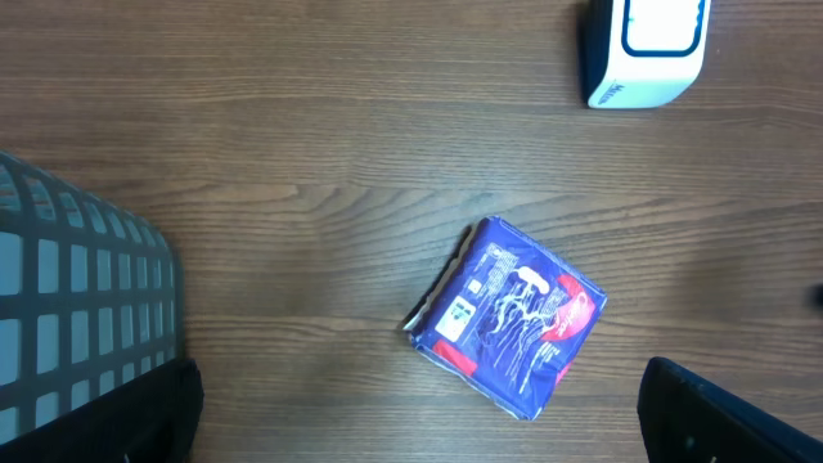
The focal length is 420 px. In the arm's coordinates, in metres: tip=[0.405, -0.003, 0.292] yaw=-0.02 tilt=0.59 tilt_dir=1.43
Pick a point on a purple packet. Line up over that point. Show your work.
Purple packet: pixel (502, 323)
Where the gripper would land: (386, 311)
Offset right in the picture: about 0.092 m
Offset up in the picture: about -0.006 m
Picture right, in the arm's axes = (cos(yaw), sin(yaw)) = (cos(-0.02), sin(-0.02)) = (1.000, -0.020)
Picture up, in the arm's axes = (-sin(yaw), cos(yaw)) = (0.020, 1.000)
Move = offset right * picture right + offset up * picture up = 0.092 * (1.000, -0.020) + (-0.006) * (0.020, 1.000) = (0.092, -0.008) m
New position = tip + move = (0.405, -0.003) + (0.092, -0.008) = (0.497, -0.011) m
Length of the move = sqrt(0.092^2 + (-0.008)^2) = 0.092 m
Lined up already (within 0.02 m)? 0.092 >= 0.02, so no
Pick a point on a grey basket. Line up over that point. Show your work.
Grey basket: pixel (90, 268)
Where the gripper would land: (386, 311)
Offset right in the picture: about -0.169 m
Offset up in the picture: about 0.030 m
Picture right, in the arm's axes = (cos(yaw), sin(yaw)) = (cos(-0.02), sin(-0.02)) = (1.000, -0.020)
Picture up, in the arm's axes = (-sin(yaw), cos(yaw)) = (0.020, 1.000)
Move = offset right * picture right + offset up * picture up = -0.169 * (1.000, -0.020) + 0.030 * (0.020, 1.000) = (-0.168, 0.033) m
New position = tip + move = (0.405, -0.003) + (-0.168, 0.033) = (0.237, 0.030) m
Length of the move = sqrt((-0.168)^2 + 0.033^2) = 0.171 m
Lined up already (within 0.02 m)? 0.171 >= 0.02, so no
